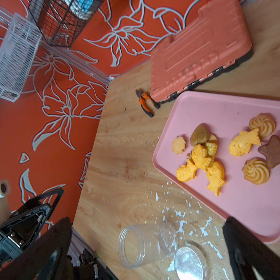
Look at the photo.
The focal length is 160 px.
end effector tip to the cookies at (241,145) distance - 26.8 cm
